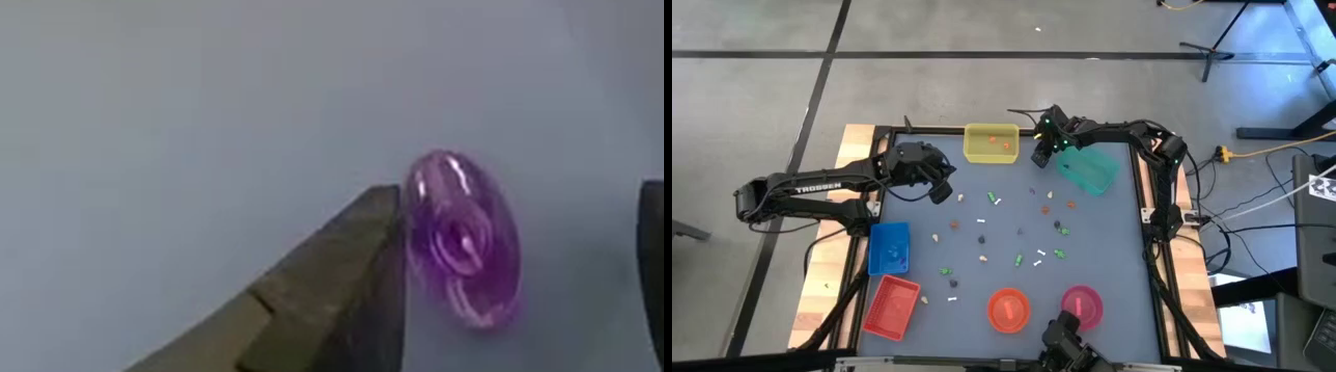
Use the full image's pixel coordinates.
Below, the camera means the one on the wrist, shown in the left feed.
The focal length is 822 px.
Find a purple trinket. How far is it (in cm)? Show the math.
Location: (466, 242)
Opposite edges: (453, 151), (474, 327)
Apparent size = √((474 − 453)² + (327 − 151)²) = 177 px
Actual size ≈ 2.4 cm
Distance = focal length × actual size ÷ apparent size = 822 × 2.4 ÷ 177 = 11.1 cm
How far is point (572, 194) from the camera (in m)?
0.12
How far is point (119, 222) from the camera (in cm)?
11.5
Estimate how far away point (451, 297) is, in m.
0.11
